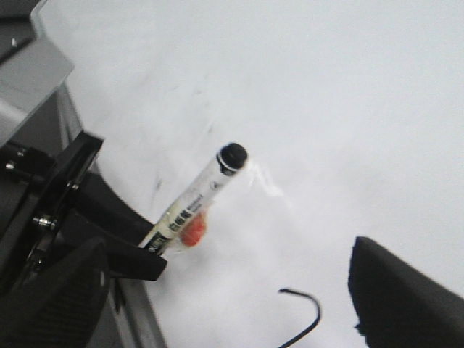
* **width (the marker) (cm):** 1.2
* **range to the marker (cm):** 17.1
